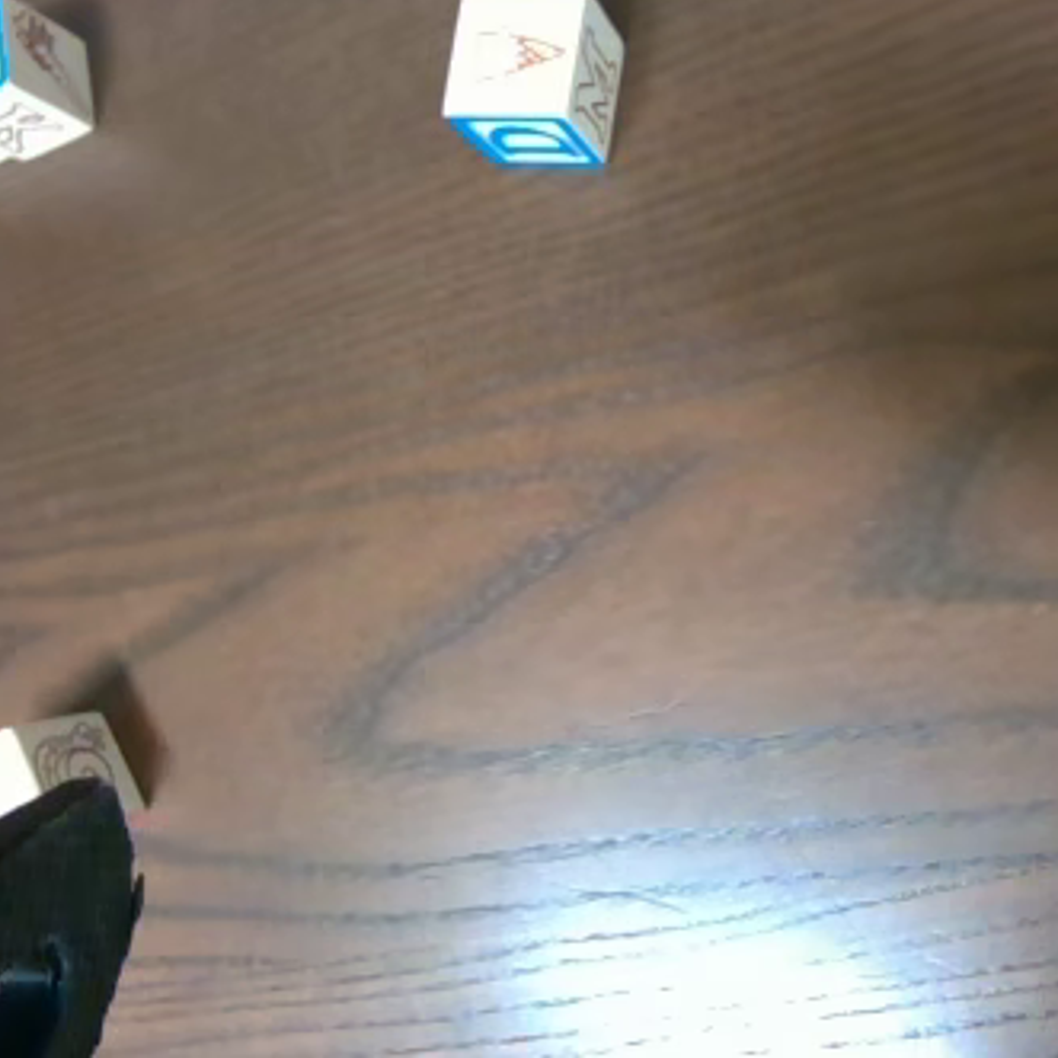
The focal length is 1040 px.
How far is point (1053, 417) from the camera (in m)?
0.210
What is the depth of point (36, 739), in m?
0.254
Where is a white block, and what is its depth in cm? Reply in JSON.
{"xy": [535, 81], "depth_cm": 22.3}
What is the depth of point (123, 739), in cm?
27.6
